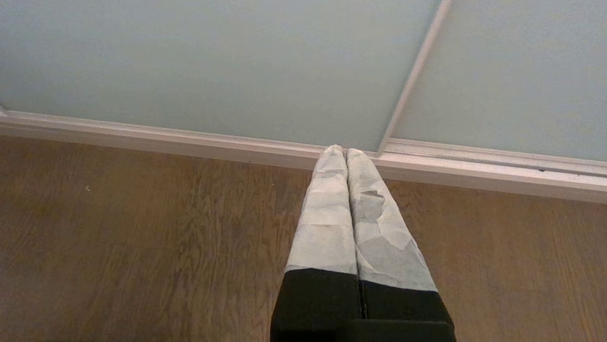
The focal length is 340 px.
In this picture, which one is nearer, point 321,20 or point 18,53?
point 321,20

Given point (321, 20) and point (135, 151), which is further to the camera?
point (135, 151)

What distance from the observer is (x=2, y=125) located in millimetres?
787

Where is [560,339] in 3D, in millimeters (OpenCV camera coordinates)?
(538, 353, 675)

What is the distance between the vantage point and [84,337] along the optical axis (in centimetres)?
61.3

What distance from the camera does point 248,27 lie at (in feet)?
1.547

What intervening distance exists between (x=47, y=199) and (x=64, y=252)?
0.444 feet

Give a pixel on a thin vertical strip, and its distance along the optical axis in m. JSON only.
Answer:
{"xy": [420, 63], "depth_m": 0.490}

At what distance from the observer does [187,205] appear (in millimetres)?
754

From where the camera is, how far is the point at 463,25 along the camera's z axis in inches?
16.89

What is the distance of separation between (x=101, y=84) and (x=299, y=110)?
0.368 meters

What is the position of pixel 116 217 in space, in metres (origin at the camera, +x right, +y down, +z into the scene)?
(-0.406, 0.101, 0.735)

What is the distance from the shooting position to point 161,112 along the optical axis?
697 mm

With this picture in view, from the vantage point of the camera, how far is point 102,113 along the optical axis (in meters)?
0.727

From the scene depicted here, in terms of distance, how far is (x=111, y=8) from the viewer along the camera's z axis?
469 millimetres

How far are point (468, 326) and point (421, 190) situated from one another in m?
0.304

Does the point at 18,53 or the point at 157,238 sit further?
the point at 157,238

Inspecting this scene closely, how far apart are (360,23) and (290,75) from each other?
147 mm
